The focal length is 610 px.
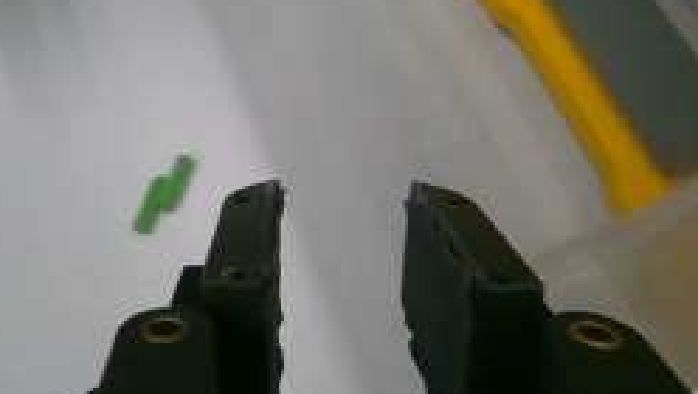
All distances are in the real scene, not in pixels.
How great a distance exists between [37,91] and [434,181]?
18.8 cm

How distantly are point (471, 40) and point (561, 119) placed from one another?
5.4cm

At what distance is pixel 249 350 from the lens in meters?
0.075

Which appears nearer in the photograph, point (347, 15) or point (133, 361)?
point (133, 361)

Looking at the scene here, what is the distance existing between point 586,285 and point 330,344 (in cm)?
10.2

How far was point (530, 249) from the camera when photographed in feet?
0.829

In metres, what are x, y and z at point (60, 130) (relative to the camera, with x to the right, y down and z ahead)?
(-0.132, -0.030, 0.268)

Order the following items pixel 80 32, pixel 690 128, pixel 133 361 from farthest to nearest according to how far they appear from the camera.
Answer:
pixel 80 32 > pixel 690 128 > pixel 133 361

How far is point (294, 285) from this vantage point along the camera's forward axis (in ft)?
0.806

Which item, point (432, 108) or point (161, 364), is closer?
point (161, 364)

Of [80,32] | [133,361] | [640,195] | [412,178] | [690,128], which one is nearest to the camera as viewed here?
[133,361]

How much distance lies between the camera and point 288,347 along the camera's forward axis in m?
0.237

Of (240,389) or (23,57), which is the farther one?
(23,57)

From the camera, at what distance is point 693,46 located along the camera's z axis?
0.182 metres

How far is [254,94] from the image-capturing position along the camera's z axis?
275 mm

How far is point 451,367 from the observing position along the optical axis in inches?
3.24

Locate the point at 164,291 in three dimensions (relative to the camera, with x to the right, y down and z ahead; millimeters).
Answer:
(-75, 38, 243)

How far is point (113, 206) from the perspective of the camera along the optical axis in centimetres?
25.5

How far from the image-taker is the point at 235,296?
0.074 meters

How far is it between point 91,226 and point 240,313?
0.202 metres

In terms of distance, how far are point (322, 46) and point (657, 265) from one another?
164 mm

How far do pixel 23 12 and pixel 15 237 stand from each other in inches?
4.70

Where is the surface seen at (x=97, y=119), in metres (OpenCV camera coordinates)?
(-0.116, -0.036, 0.270)
